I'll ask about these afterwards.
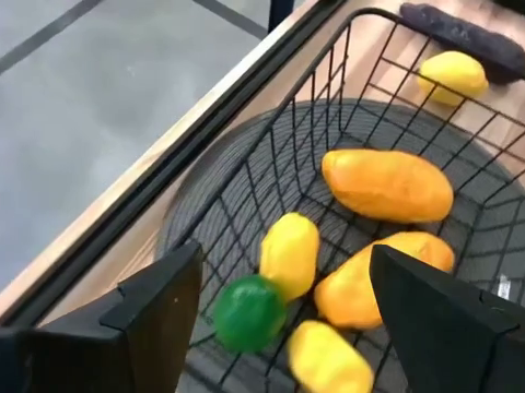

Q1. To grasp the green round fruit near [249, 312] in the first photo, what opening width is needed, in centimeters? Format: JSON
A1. {"answer_cm": 5.2}

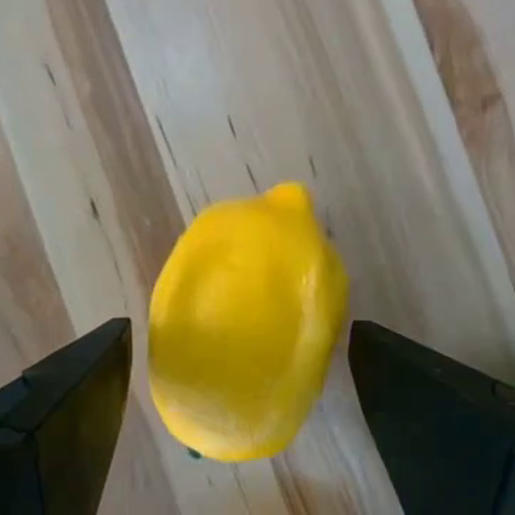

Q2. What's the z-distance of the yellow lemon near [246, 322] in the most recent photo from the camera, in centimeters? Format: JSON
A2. {"answer_cm": 10.3}

